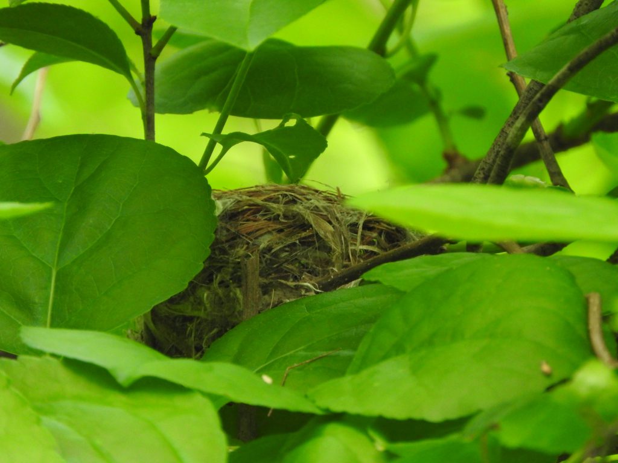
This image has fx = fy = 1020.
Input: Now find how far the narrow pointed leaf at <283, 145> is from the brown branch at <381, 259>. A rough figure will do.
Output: Approx. 5 centimetres.
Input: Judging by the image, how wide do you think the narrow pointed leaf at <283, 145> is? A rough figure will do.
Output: Approx. 2 centimetres.
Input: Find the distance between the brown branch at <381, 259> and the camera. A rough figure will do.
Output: Approx. 31 centimetres.
